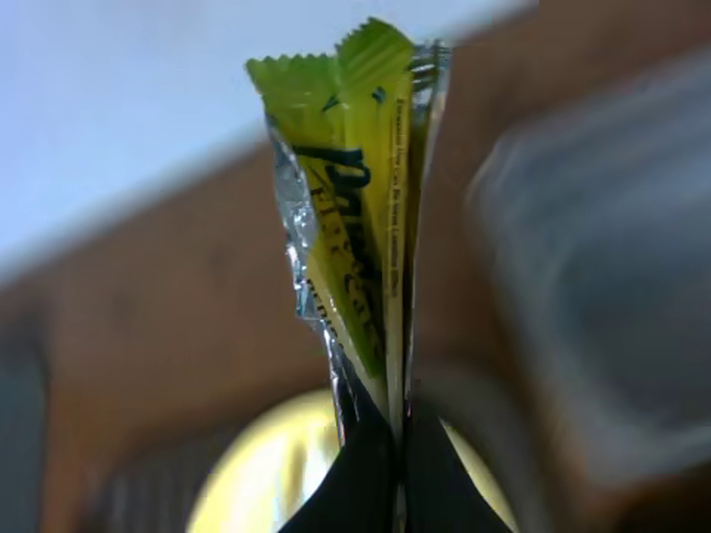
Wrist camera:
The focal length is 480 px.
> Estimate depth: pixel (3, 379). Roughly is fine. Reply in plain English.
Pixel (3, 379) is at a depth of 37 centimeters.
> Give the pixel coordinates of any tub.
(665, 267)
